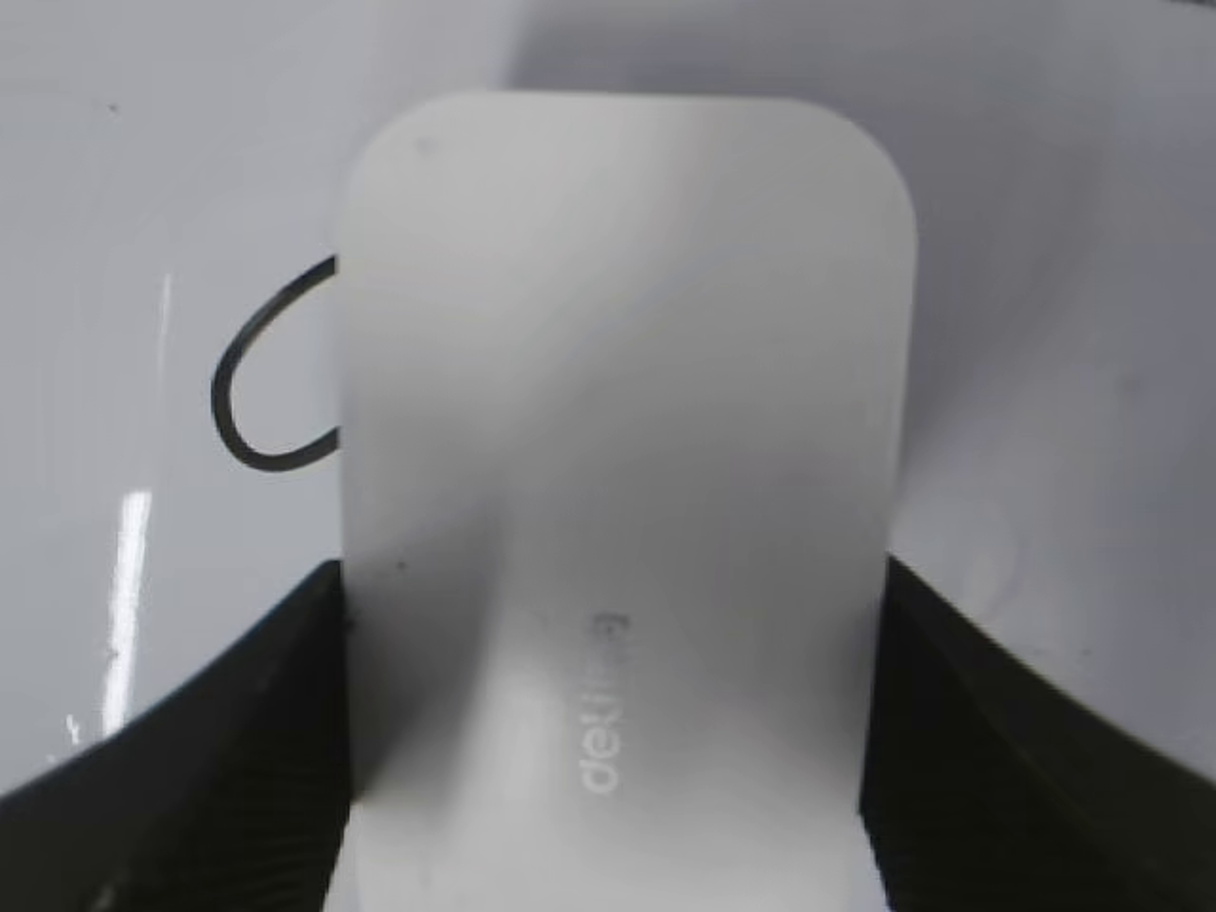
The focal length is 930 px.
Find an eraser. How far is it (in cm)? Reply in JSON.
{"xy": [618, 477], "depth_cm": 10.6}
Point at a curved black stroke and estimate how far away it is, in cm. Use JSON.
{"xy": [223, 392], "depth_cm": 17.5}
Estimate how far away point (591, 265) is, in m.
0.10
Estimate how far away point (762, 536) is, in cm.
10.6
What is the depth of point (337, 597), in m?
0.10
